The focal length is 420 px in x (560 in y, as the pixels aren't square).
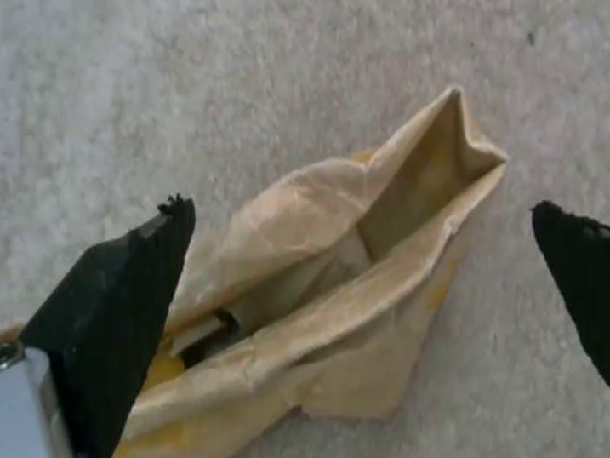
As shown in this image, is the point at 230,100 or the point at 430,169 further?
the point at 230,100

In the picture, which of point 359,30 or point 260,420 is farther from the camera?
point 359,30

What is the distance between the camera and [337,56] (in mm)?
181

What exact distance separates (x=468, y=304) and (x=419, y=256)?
5.3cm

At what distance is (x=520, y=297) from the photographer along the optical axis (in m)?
0.15

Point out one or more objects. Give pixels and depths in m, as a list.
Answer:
- tan paper bag (331, 290): 0.129 m

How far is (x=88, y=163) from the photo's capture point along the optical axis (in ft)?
0.64

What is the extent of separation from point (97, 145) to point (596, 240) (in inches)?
7.66

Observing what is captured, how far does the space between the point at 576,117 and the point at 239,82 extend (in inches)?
5.64

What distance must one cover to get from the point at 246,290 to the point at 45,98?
0.462 feet

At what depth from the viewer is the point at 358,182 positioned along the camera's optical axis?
116 millimetres

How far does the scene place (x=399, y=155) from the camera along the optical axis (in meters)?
0.11

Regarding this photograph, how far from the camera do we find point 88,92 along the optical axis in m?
0.20

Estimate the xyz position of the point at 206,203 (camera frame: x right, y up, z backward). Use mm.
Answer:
(-42, 9, -182)

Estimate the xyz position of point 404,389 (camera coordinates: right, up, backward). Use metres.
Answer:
(0.037, -0.044, -0.152)

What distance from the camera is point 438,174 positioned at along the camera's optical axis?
0.12 meters

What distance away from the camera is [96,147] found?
0.639 ft

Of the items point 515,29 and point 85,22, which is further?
point 85,22
